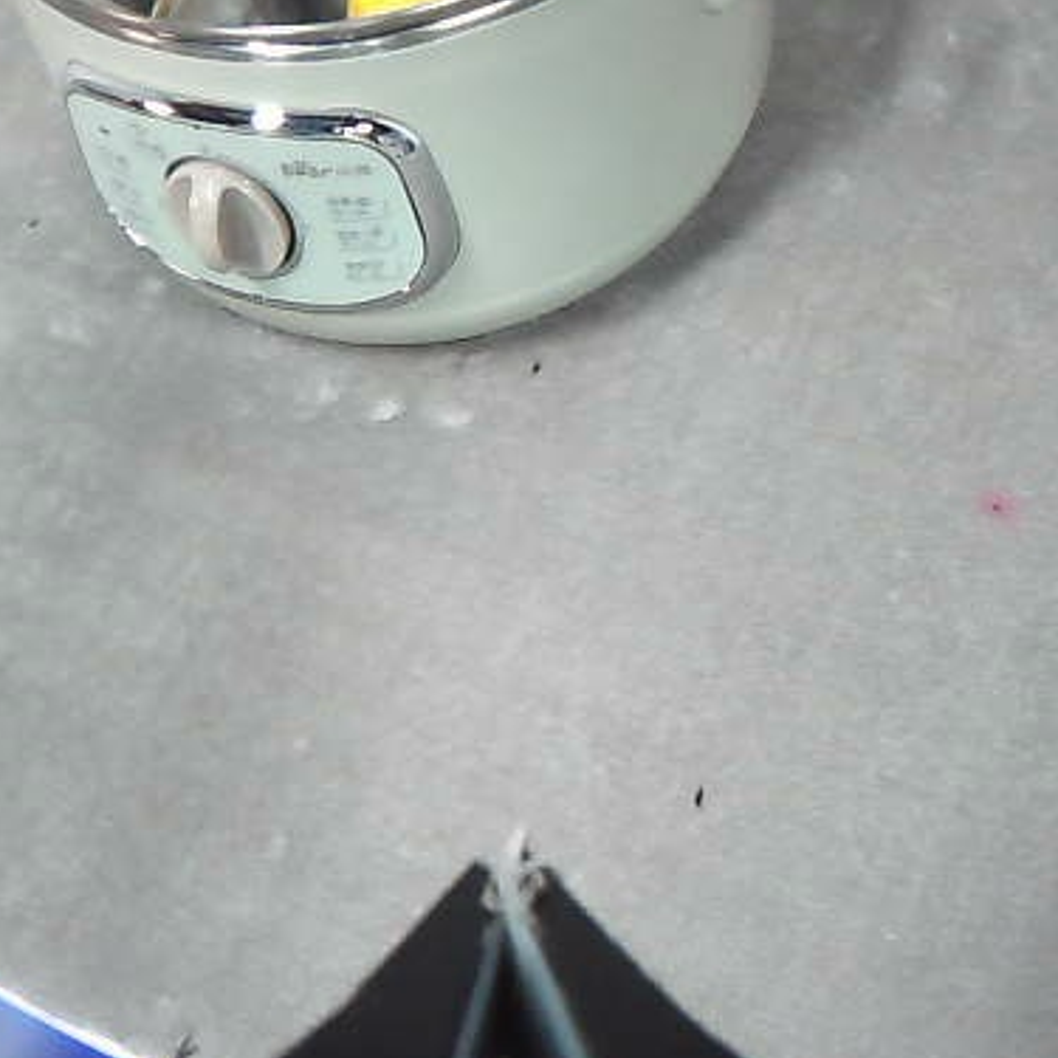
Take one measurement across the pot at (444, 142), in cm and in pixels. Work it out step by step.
Physical size ≈ 20.5 cm
Edges: (83, 159), (729, 159)
Apparent size = 729 - 83 = 646 px
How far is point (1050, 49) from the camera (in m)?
0.47
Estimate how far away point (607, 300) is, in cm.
44.8
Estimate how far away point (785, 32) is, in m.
0.49
